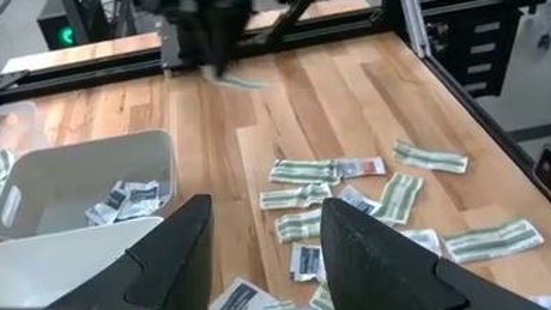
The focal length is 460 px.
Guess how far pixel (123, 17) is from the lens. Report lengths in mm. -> 2427 millimetres
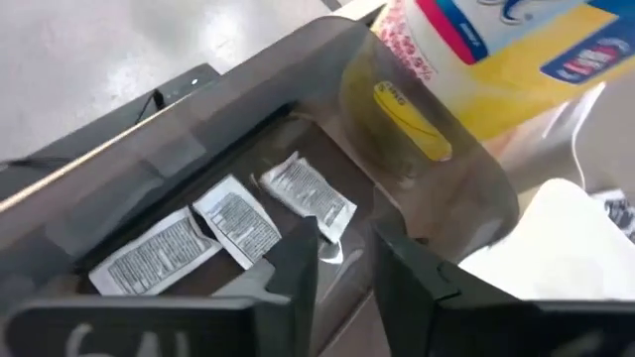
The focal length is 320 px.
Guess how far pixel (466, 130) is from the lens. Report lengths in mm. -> 161 millimetres
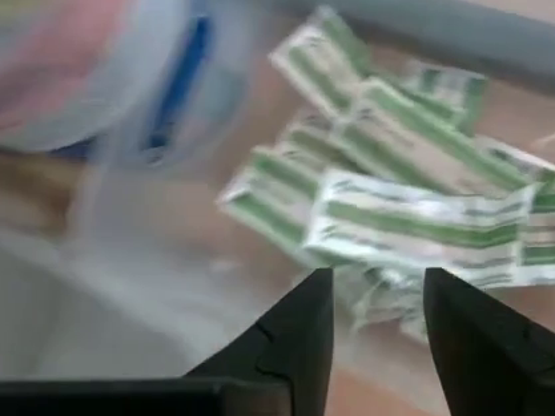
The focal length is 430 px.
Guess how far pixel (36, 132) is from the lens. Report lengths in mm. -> 151 millimetres
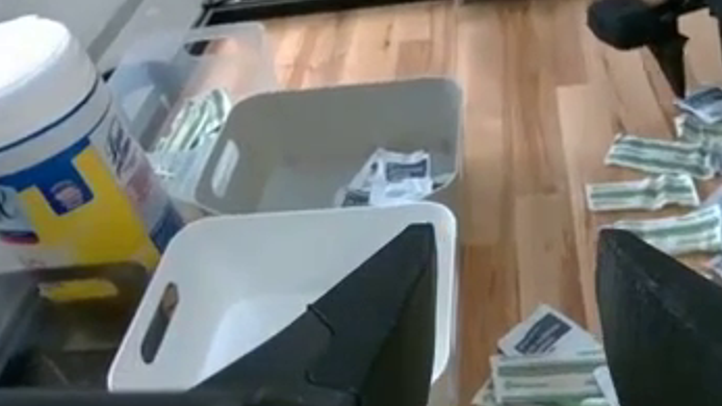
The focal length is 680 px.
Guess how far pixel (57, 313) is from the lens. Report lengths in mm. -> 520 millimetres
